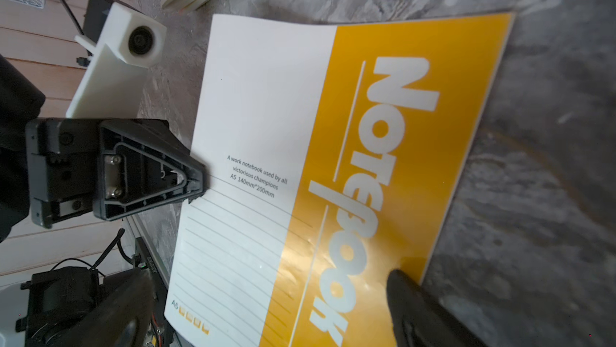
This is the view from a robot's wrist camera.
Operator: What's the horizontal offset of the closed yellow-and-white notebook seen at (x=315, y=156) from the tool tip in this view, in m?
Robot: right 0.020 m
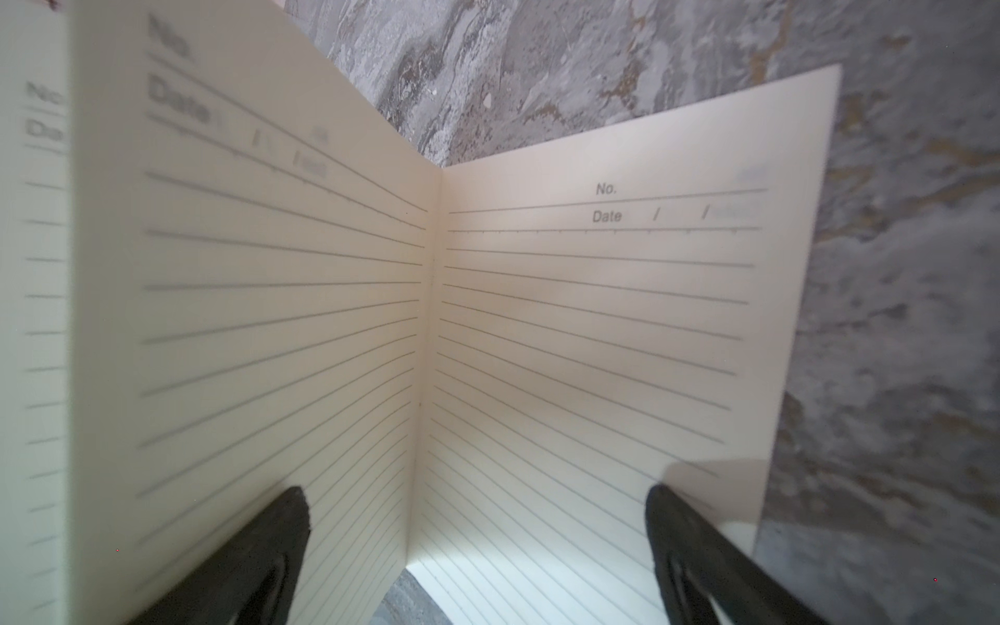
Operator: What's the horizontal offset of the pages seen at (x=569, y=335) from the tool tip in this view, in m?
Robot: right 0.028 m
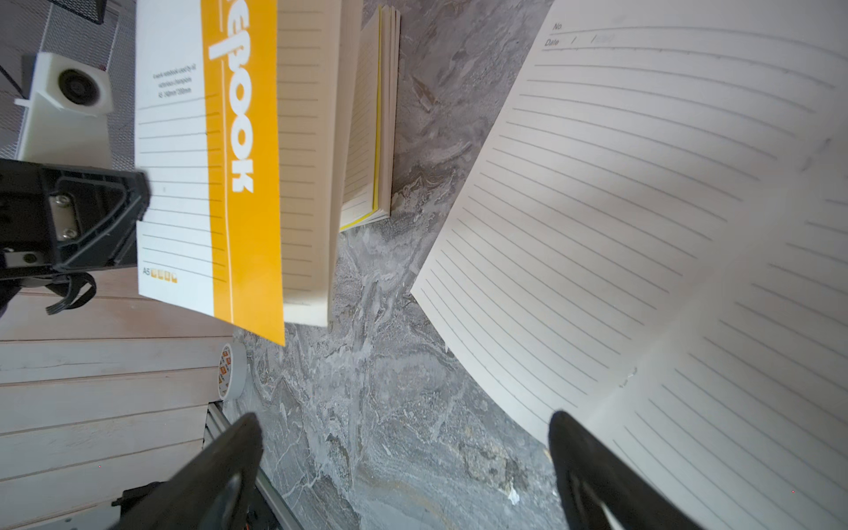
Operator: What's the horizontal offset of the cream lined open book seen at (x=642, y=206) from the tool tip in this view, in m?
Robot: right 0.116 m
